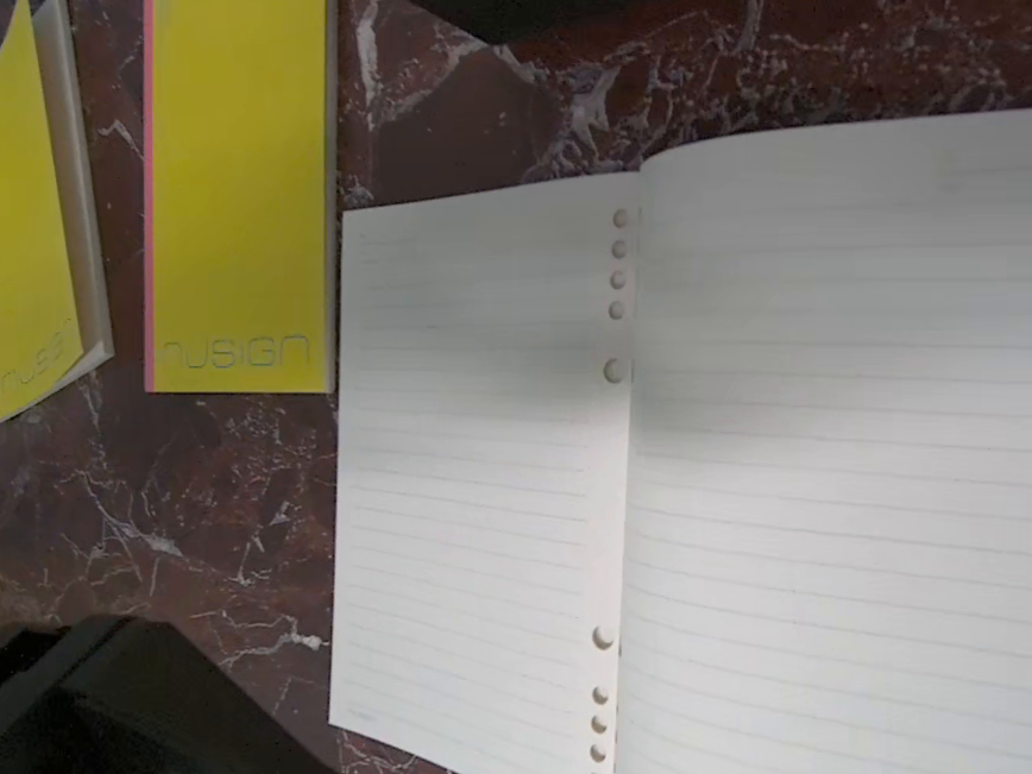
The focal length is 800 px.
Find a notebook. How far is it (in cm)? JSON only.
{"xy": [44, 312], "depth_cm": 49.0}
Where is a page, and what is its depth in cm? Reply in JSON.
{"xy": [907, 307], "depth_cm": 22.3}
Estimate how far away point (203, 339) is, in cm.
40.5
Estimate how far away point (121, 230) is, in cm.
45.4
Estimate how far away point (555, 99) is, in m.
0.288
